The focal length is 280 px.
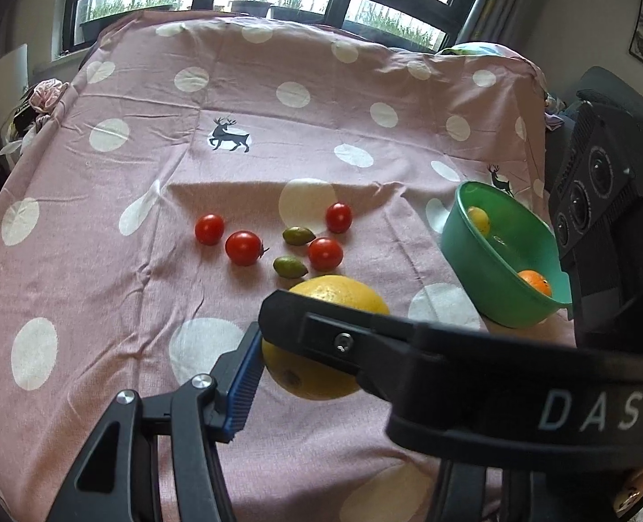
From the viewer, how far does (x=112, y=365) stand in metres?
0.127

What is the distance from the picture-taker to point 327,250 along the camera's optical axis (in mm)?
244

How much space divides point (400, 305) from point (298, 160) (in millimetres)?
236

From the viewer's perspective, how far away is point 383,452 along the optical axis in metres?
0.133

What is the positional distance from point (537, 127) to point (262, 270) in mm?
786

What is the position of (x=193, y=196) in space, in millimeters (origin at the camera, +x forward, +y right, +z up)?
(252, -130, 65)

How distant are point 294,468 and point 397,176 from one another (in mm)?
392

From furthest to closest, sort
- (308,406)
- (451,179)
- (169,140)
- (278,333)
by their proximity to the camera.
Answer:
(451,179), (169,140), (308,406), (278,333)

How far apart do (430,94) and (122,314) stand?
70.5 centimetres

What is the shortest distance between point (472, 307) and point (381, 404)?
0.119m

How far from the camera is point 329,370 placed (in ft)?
0.277

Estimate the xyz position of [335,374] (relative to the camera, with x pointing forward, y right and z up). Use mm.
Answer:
(85, 4, -38)

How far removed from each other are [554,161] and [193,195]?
0.912 metres

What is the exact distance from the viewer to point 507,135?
0.513 m

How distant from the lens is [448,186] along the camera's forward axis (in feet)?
1.381

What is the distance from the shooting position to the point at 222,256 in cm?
24.2

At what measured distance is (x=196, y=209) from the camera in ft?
0.829

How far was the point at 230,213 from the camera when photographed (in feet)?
0.869

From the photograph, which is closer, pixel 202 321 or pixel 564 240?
pixel 564 240

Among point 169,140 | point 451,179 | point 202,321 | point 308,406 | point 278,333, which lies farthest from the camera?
point 451,179

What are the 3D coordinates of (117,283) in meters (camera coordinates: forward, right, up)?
(0.175, -0.164, -0.018)

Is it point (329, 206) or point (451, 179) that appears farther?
point (451, 179)

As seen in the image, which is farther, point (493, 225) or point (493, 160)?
point (493, 160)
